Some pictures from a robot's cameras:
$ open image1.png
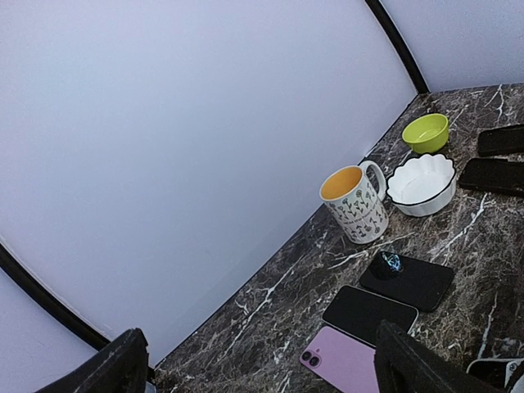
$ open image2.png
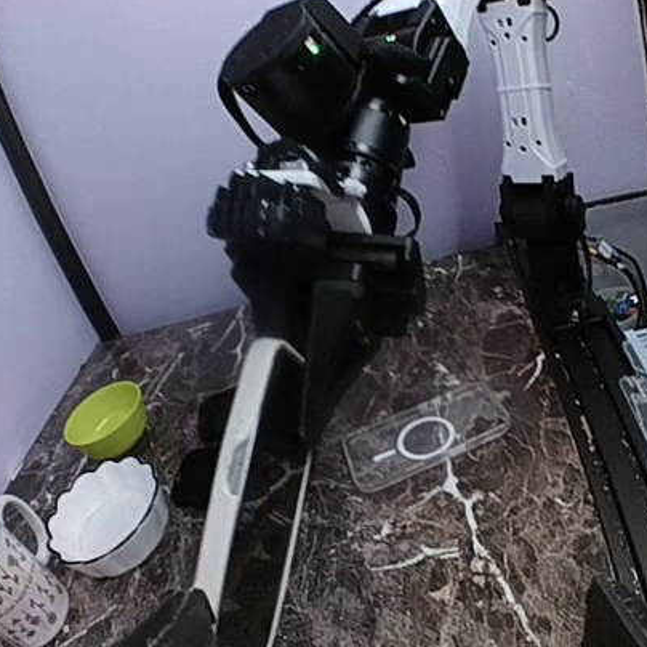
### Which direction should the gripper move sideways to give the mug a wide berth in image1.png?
left

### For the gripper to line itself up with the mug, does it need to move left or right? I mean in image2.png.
left

